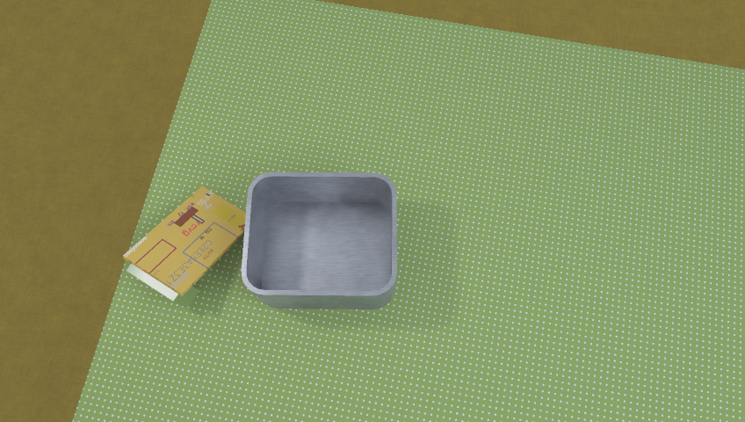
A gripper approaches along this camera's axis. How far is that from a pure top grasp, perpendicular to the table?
18°.
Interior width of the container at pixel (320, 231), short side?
156 mm.
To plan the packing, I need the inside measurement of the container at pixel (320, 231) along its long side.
189 mm.
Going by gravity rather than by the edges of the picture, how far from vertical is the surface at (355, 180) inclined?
1°.
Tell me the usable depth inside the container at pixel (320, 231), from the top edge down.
108 mm.
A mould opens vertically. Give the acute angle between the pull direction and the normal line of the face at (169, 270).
25°.
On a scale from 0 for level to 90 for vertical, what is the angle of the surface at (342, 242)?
0°.
